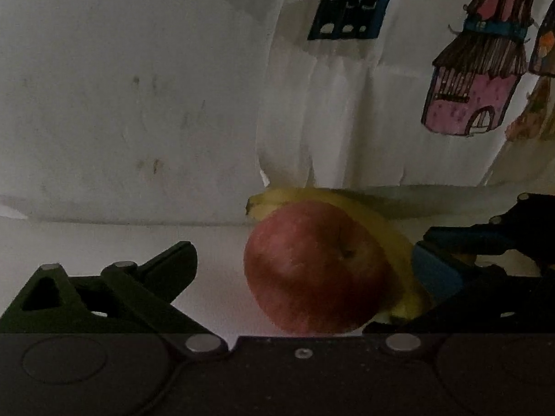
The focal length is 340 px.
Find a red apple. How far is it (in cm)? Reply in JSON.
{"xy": [316, 271], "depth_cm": 13.8}
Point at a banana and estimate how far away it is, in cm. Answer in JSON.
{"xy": [407, 299], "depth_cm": 16.4}
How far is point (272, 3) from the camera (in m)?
0.141
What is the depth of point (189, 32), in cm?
13.9
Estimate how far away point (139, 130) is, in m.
0.162
